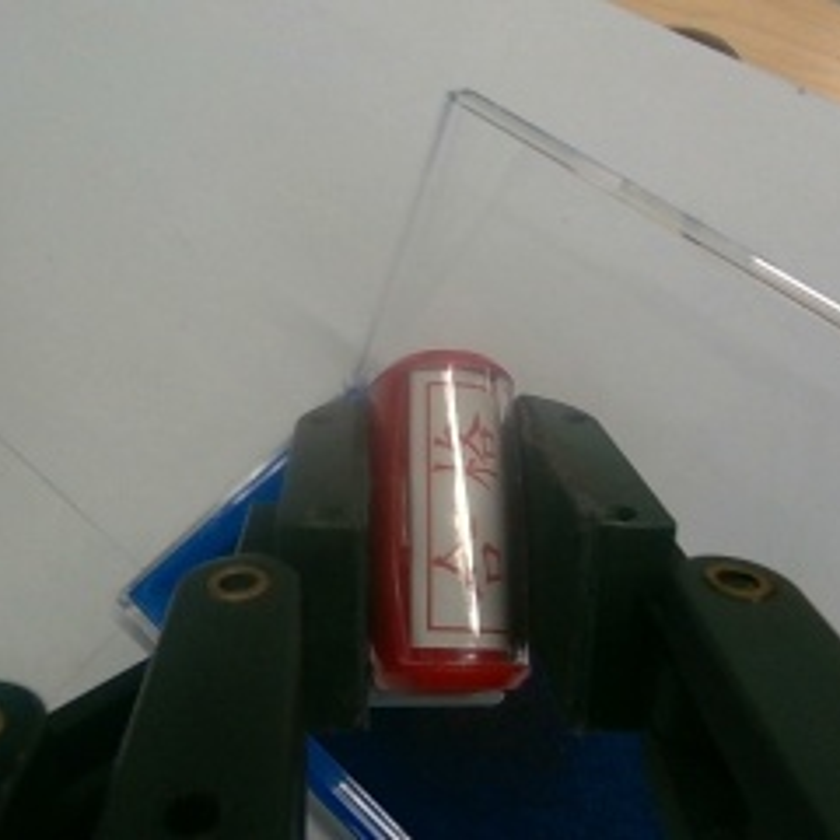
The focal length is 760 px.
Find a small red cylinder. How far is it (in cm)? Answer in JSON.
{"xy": [449, 652], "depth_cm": 8.9}
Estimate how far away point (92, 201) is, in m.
0.266
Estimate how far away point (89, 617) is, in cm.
19.6
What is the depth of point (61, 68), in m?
0.302
